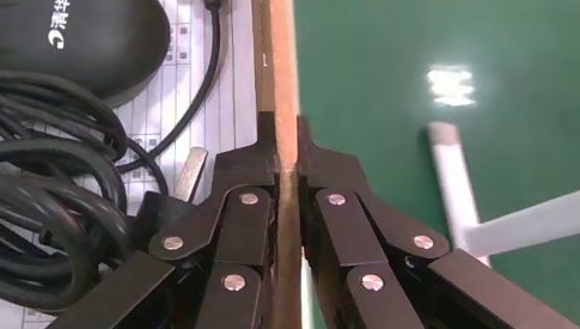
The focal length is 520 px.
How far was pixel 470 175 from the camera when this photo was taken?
1.087m

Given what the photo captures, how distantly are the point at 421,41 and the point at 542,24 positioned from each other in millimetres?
342

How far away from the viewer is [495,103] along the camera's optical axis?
115.2cm

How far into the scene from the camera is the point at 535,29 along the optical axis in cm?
124.1

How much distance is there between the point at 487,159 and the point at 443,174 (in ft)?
0.482

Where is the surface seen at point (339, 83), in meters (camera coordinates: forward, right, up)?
(1.047, 0.097, 0.164)

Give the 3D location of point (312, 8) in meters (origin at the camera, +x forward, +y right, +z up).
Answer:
(1.073, 0.047, 0.325)

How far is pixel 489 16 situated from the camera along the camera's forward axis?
3.966 feet

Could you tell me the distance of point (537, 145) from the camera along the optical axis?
1.158 meters

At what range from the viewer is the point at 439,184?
103.8cm

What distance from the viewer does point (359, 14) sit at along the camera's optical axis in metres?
1.102

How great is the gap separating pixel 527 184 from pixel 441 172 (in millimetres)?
228

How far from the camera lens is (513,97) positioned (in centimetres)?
117.2

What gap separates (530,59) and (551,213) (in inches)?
21.97

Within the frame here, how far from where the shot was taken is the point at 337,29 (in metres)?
1.078

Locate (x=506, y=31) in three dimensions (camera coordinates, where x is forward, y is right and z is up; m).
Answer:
(1.214, 0.497, 0.307)

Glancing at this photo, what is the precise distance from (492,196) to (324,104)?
15.42 inches
